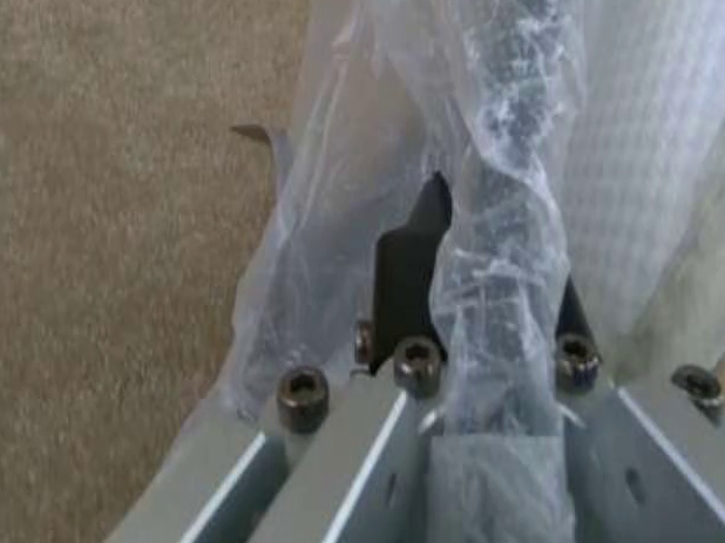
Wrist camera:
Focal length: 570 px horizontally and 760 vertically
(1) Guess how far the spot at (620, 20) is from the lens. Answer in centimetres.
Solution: 13.9 centimetres.
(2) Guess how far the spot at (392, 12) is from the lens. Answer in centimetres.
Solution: 13.4 centimetres.
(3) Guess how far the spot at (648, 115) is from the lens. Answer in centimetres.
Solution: 13.4 centimetres.
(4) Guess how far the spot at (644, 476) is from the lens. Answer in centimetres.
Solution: 8.2 centimetres.
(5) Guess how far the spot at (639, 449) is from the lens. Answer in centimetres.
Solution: 8.3 centimetres.
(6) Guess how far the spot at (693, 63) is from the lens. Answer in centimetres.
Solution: 13.2 centimetres.
